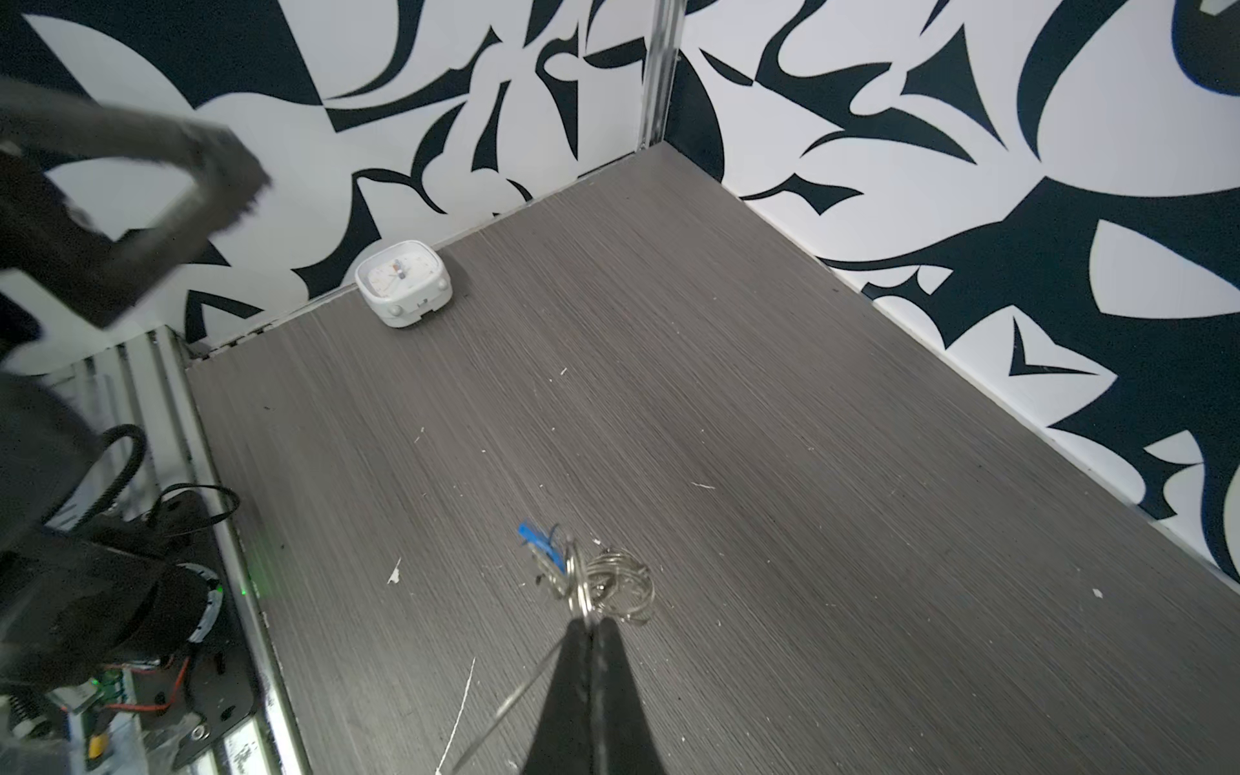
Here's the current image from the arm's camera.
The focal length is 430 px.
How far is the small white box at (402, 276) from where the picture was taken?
Around 502 millimeters.
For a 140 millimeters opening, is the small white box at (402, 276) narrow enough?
Yes.
